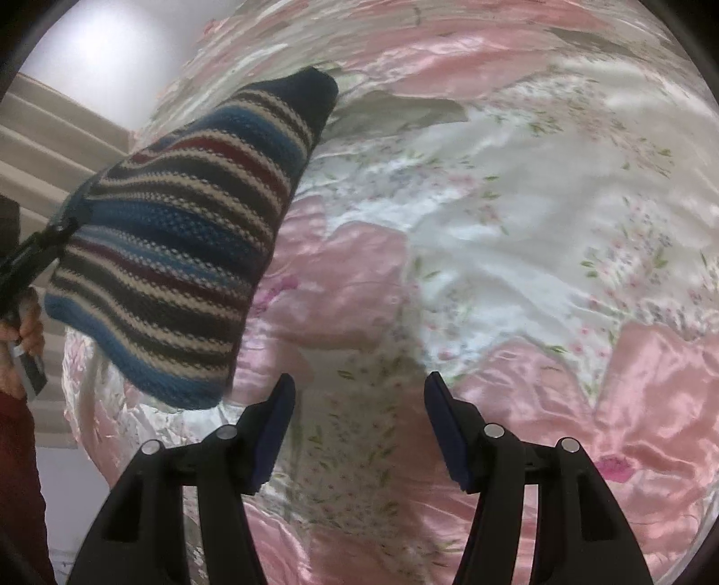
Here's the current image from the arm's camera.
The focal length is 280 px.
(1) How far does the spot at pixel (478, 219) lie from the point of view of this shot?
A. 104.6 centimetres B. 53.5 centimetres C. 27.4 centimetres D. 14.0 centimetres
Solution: D
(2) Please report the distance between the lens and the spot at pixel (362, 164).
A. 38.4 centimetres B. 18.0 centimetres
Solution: B
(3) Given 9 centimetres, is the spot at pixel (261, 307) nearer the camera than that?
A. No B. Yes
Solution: A
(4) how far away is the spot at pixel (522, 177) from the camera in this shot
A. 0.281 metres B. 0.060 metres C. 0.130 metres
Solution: C
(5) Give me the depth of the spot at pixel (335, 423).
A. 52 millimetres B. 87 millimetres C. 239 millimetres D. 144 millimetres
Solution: D
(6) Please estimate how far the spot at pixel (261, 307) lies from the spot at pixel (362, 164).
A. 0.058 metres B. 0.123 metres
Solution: B
